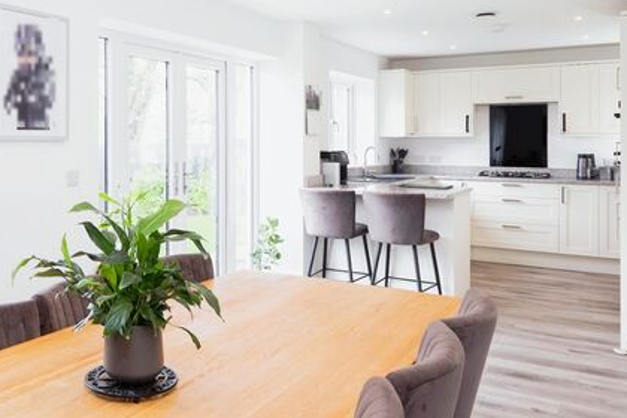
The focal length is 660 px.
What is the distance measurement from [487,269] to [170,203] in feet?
21.6

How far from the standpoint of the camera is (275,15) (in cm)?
552

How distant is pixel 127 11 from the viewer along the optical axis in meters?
3.82

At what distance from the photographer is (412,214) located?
4998mm

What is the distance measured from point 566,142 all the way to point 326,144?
129 inches

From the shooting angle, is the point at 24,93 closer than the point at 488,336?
No

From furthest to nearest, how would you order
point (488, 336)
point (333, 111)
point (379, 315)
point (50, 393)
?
point (333, 111), point (379, 315), point (488, 336), point (50, 393)

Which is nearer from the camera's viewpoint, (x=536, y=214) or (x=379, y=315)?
(x=379, y=315)

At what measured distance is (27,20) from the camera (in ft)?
10.0

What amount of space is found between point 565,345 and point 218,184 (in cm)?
272

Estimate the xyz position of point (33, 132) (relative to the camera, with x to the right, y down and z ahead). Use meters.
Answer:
(-1.43, -0.39, 3.13)

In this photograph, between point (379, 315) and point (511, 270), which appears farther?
point (511, 270)

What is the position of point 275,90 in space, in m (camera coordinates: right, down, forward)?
(-0.37, -1.08, 5.98)

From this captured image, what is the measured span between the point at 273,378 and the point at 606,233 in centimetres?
651

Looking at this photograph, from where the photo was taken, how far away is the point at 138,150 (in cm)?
441

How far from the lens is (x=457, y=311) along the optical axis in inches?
99.6

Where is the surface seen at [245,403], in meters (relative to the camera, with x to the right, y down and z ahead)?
(-0.17, 0.45, 1.58)

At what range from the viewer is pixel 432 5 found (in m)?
5.36

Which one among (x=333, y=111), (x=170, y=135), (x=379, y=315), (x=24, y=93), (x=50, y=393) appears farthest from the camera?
(x=333, y=111)

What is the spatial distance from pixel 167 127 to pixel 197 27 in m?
0.76

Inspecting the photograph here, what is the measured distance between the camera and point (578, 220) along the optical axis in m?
7.67

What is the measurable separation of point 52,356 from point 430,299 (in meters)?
1.53

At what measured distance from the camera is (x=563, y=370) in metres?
4.42
